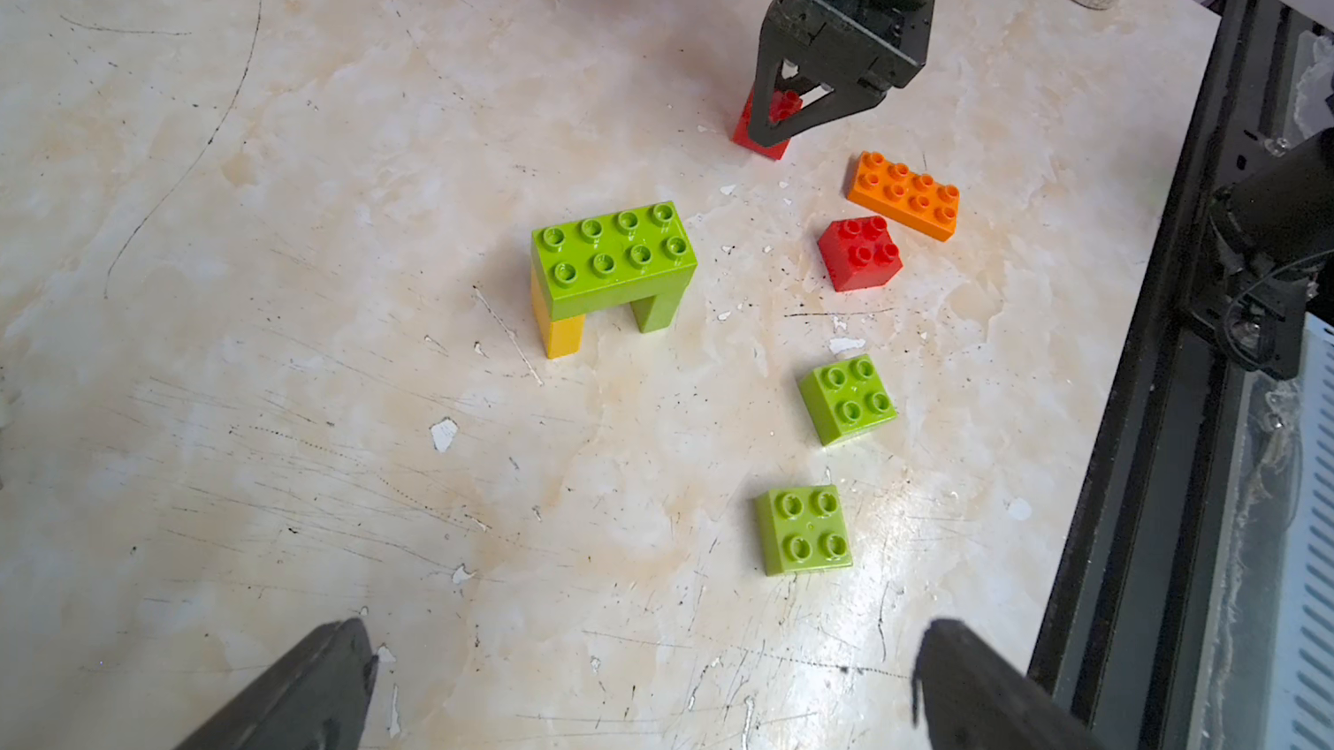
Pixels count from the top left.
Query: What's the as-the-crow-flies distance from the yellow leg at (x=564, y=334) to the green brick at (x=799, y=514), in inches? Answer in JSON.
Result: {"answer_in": 4.8}
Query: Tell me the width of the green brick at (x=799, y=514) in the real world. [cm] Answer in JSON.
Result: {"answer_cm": 3.6}
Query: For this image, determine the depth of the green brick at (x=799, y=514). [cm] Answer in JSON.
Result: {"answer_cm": 24.6}
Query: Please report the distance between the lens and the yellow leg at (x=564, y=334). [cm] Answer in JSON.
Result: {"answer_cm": 26.4}
